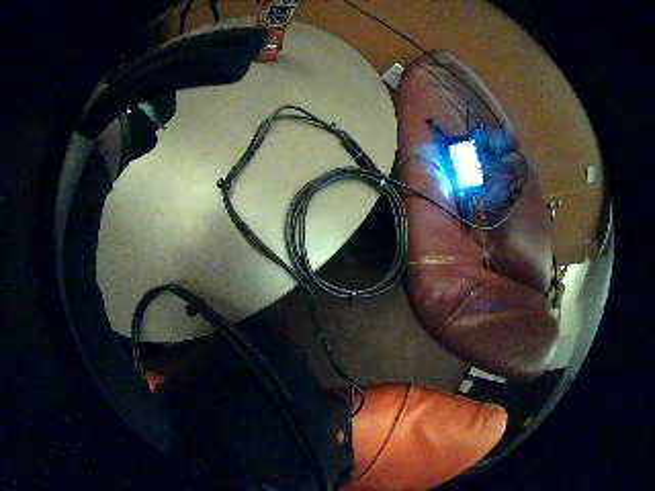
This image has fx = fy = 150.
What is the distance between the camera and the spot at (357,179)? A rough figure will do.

20 centimetres

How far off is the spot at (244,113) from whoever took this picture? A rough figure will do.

14 centimetres

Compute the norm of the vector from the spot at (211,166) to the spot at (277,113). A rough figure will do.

10 centimetres

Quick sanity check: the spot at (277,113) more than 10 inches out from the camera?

nope

